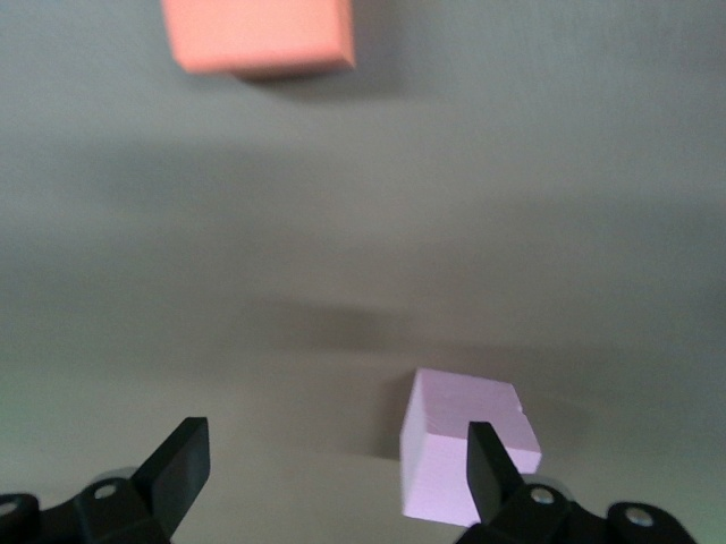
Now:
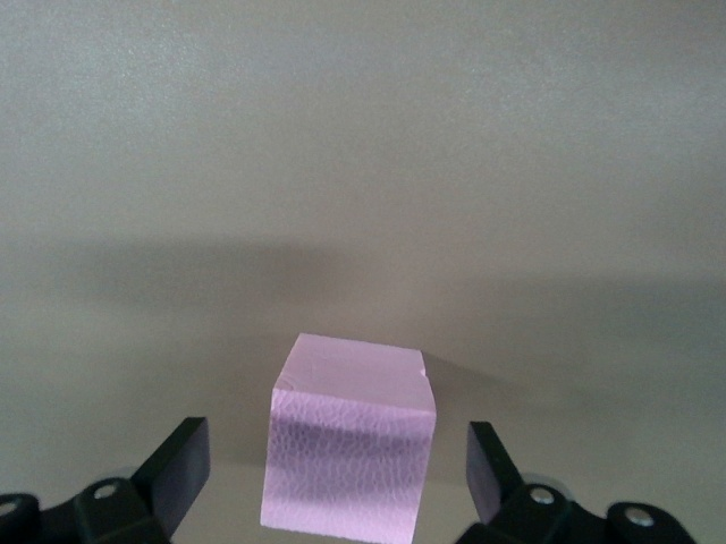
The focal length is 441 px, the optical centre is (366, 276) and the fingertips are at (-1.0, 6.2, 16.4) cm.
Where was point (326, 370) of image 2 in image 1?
[453, 411]
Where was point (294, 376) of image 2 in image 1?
[434, 419]
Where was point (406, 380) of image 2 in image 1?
[511, 418]
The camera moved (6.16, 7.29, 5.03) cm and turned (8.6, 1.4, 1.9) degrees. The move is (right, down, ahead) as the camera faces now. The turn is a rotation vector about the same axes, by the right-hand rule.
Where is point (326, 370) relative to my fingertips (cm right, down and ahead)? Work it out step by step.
In image 1: (453, 411)
Lens distortion: small
Without the rotation = (453, 411) rotated by (-8.6, -1.4, -1.9) degrees = (452, 484)
Parallax in x = 452 - 326 = 126 px
Pixels from centre = 452 - 366 = 86 px
Depth = (focal length × move right - pixels from centre × move ahead) / parallax = (441 × 6.16 - 86 × 5.03) / 126 = (2716.56 - 432.58) / 126 = 2283.98 / 126 = 18.1 cm
Right of the camera = (x - centre x) × depth / focal length = (326 - 366) × 18.1 / 441 = -1.6 cm
Down from the camera = (y - centre y) × depth / focal length = (370 - 276) × 18.1 / 441 = 3.9 cm
Offset = (right, down, depth) - fingertips = (-1.6, 3.9, 18.1) - (-1.0, 6.2, 16.4) = (-0.6, -2.3, 1.7) cm
Is that point where the fingertips would close? no
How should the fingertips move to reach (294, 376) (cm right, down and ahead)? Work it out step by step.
In image 1: (434, 419)
Lens distortion: small
Without the rotation = (434, 419) rotated by (-8.6, -1.4, -1.9) degrees = (433, 493)
Parallax in x = 433 - 294 = 139 px
Pixels from centre = 433 - 366 = 67 px
Depth = (focal length × move right - pixels from centre × move ahead) / parallax = (441 × 6.16 - 67 × 5.03) / 139 = (2716.56 - 337.01) / 139 = 2379.55 / 139 = 17.1 cm
Right of the camera = (x - centre x) × depth / focal length = (294 - 366) × 17.1 / 441 = -2.8 cm
Down from the camera = (y - centre y) × depth / focal length = (376 - 276) × 17.1 / 441 = 3.9 cm
Offset = (right, down, depth) - fingertips = (-2.8, 3.9, 17.1) - (-1.0, 6.2, 16.4) = (-1.8, -2.3, 0.7) cm
Is that point where the fingertips would close? no
